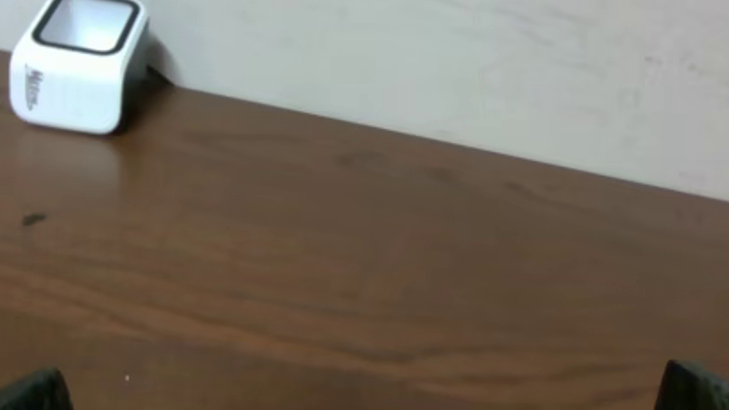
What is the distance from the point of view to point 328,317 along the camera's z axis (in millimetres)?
355

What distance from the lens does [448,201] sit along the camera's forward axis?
0.52 meters

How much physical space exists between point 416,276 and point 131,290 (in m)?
0.19

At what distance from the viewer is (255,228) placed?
1.376 feet

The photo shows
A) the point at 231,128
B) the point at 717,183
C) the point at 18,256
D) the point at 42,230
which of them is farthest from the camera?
the point at 717,183

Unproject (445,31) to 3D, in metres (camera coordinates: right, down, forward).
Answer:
(0.078, -0.170, 0.568)

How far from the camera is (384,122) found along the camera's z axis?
0.62 metres

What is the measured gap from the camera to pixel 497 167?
0.60 meters

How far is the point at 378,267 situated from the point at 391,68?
255mm

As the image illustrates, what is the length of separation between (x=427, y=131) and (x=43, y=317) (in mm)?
418

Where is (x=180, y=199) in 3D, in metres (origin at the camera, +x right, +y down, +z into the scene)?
(-0.137, -0.004, 0.428)

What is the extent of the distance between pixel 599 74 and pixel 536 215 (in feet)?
0.56

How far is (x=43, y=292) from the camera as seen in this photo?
1.055 feet

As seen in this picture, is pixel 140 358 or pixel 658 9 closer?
pixel 140 358

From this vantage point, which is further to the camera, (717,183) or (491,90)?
(717,183)

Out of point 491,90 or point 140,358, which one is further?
point 491,90

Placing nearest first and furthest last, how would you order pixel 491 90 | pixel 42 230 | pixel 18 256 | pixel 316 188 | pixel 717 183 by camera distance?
1. pixel 18 256
2. pixel 42 230
3. pixel 316 188
4. pixel 491 90
5. pixel 717 183

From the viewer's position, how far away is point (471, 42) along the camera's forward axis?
572mm

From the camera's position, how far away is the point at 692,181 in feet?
2.10

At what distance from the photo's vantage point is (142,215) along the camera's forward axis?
40.3cm

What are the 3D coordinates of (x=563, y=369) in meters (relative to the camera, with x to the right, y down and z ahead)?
(0.122, 0.101, 0.359)

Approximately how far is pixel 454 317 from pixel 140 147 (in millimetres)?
291

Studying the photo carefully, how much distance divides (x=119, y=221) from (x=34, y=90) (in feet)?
0.52
